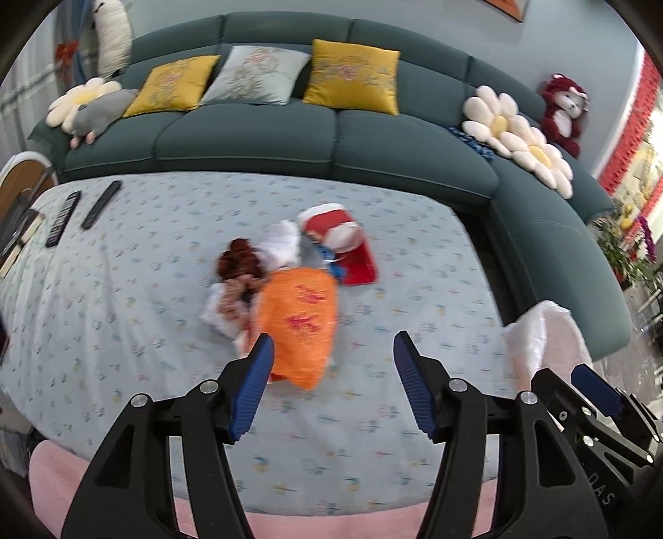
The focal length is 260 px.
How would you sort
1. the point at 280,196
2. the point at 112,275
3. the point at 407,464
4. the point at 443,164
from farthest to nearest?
the point at 443,164, the point at 280,196, the point at 112,275, the point at 407,464

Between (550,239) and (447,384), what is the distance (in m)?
0.912

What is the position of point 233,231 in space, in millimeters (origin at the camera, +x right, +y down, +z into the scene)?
(-161, -62, 390)

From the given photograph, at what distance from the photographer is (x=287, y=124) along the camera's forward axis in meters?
0.810

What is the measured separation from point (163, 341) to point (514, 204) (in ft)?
3.642

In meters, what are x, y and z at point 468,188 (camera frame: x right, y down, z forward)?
(0.540, -0.321, 0.873)

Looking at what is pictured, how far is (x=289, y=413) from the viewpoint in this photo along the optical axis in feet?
0.790

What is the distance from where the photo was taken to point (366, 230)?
435 millimetres

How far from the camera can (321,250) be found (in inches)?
14.34

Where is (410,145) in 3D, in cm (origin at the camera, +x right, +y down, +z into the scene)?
(29.2, -46.3, 84.3)

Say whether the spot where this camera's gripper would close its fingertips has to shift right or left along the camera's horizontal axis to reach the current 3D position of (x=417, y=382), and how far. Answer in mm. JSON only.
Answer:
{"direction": "right", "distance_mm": 32}

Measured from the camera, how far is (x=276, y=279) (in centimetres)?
27.2

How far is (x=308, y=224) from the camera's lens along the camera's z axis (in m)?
0.381

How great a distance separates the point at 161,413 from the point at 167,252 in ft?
1.155

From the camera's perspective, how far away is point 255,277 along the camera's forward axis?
298mm

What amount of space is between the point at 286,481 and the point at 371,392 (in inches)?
5.58

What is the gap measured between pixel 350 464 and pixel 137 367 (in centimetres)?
27.3

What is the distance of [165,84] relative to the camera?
0.786 meters

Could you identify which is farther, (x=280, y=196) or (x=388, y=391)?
(x=280, y=196)

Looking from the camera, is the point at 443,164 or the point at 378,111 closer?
the point at 443,164

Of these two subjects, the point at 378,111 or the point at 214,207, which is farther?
the point at 378,111

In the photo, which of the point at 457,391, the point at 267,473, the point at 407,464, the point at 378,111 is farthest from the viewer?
the point at 378,111

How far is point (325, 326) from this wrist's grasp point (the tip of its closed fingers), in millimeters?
136

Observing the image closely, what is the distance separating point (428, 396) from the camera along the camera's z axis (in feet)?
0.245

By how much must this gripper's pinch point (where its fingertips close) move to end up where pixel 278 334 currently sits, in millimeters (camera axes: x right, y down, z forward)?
(-52, 28, 109)

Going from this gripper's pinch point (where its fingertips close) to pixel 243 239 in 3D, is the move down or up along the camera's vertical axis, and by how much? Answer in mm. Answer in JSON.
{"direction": "up", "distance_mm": 75}

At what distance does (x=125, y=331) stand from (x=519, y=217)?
1.122 m
